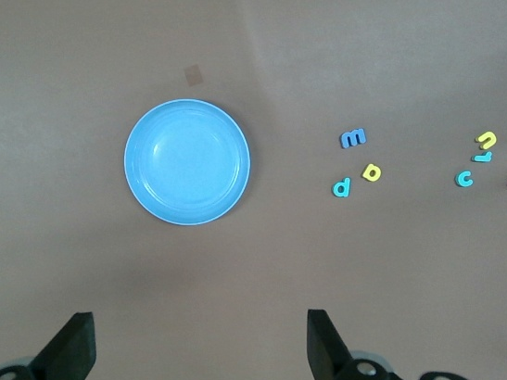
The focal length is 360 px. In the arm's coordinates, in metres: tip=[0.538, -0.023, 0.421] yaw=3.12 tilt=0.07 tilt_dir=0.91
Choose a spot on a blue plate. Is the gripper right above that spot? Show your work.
Blue plate: at (186, 157)
Where the gripper would land: (230, 182)
Offset right in the picture ≈ -0.069 m
Offset up in the picture ≈ 0.043 m
Picture right, in the arm's axes = (cos(yaw), sin(yaw)) = (cos(3.12), sin(3.12)) = (-1.000, 0.022)
Picture up, in the arm's axes = (-sin(yaw), cos(yaw)) = (-0.022, -1.000)
Move = offset right × picture right + offset up × picture up = -0.069 × (-1.000, 0.022) + 0.043 × (-0.022, -1.000) = (0.068, -0.045) m
New position = tip + move = (0.538, -0.023) + (0.068, -0.045) = (0.606, -0.068) m
Distance to move = √(0.068² + (-0.045)²) = 0.082 m
Lined up (within 0.02 m)? 0.082 ≥ 0.02, so no
